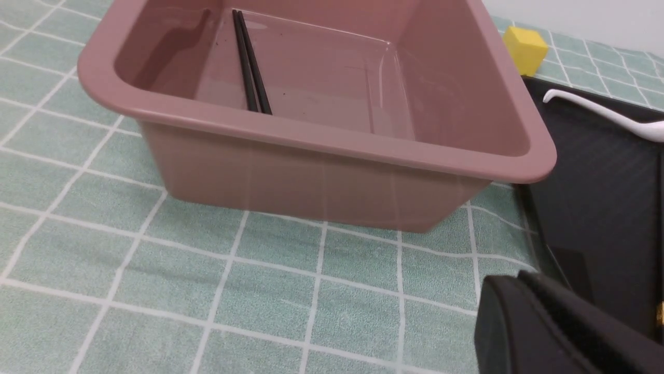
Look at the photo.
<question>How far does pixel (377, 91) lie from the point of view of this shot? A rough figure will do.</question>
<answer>392 mm.</answer>
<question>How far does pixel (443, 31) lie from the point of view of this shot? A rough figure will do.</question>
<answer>365 mm.</answer>
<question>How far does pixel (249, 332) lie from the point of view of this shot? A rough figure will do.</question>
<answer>222 mm.</answer>
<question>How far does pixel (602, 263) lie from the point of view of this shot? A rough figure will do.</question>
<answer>317 mm.</answer>
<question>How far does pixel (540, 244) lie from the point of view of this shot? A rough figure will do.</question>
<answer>313 mm.</answer>
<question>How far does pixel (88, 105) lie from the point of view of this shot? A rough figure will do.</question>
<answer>298 mm.</answer>
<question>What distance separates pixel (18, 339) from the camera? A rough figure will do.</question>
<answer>194 mm.</answer>
